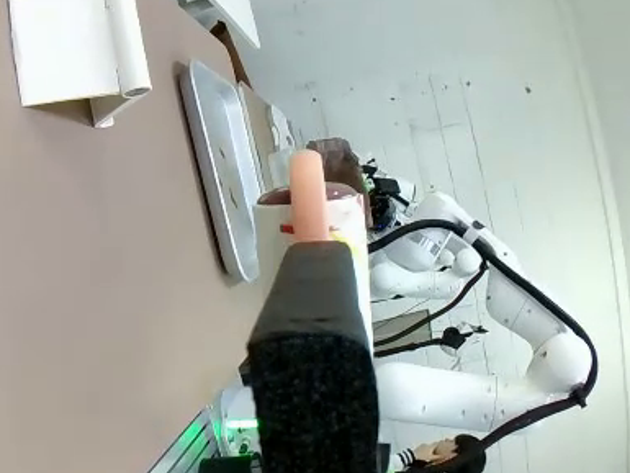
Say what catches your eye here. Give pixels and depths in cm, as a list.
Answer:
- peach-coloured rod (310, 198): 16.0 cm

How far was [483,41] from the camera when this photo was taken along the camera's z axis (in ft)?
12.299

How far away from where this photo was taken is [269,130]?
8.310 ft

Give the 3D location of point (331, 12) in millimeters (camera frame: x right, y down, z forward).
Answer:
(121, -1515, 3832)

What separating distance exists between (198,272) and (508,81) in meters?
3.489

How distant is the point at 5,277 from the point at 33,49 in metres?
0.195

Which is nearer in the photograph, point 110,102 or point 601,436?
point 110,102

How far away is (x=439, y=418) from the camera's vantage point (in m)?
1.038

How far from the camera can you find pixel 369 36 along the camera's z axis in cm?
382.9

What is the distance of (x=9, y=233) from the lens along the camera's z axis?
386 millimetres

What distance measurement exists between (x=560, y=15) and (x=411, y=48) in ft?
3.534

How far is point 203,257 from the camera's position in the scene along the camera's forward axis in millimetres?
806

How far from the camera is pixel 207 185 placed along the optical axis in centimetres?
86.4

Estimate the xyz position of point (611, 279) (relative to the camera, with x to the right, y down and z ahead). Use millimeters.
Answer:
(2021, 251, 3711)

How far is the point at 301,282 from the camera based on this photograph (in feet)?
0.384

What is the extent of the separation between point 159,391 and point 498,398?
0.696 metres

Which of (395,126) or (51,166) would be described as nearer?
(51,166)

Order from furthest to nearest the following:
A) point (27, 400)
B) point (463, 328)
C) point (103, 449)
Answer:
point (463, 328) → point (103, 449) → point (27, 400)
